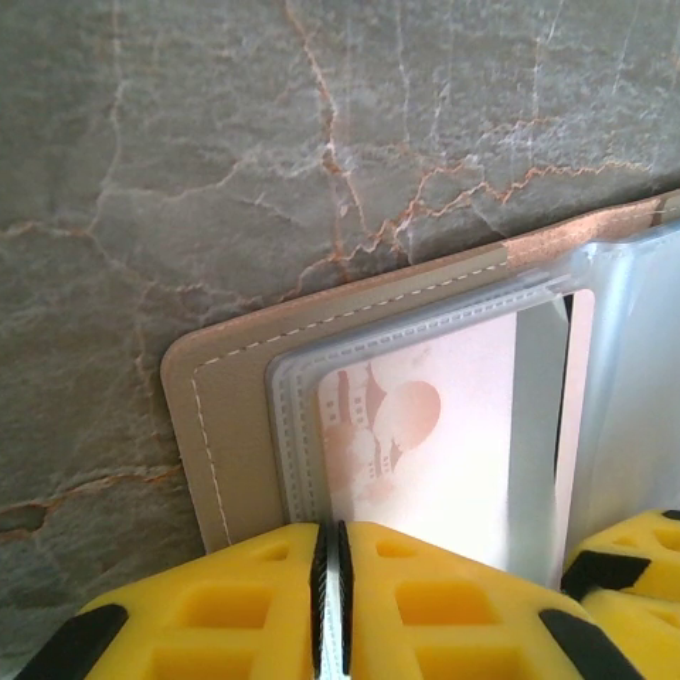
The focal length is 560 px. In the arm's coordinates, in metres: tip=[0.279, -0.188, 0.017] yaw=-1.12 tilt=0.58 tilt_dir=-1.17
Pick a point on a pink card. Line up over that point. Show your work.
Pink card: at (445, 439)
Going straight down, the gripper lands at: (308, 521)
Error right in the image ~ 0.024 m
Error up in the image ~ 0.014 m
Image right, in the arm's axes = (cos(yaw), sin(yaw)) = (cos(-1.12), sin(-1.12)) = (0.436, -0.900)
Image up, in the arm's axes = (-sin(yaw), cos(yaw)) = (0.900, 0.436)
Move = error right * image right + error up * image up = 0.024 * (0.436, -0.900) + 0.014 * (0.900, 0.436) = (0.023, -0.015) m
New position = tip + move = (0.279, -0.188) + (0.023, -0.015) = (0.302, -0.203) m
Length of the move = sqrt(0.023**2 + (-0.015)**2) = 0.027 m
Already lined up (within 0.02 m)? 0.027 >= 0.02, so no
